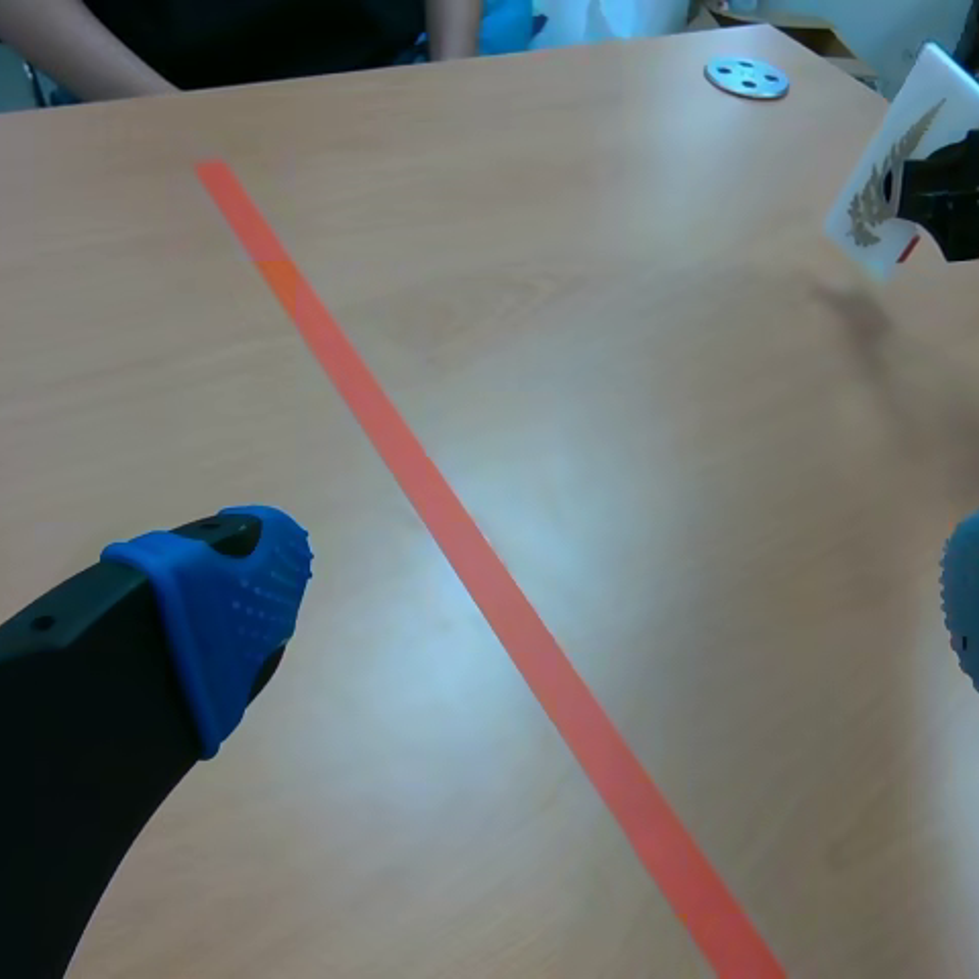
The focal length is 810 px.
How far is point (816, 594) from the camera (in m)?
0.35
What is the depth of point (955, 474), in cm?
40.7
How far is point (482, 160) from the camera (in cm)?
51.3
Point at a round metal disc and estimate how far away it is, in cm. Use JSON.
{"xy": [741, 76], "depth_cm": 63.8}
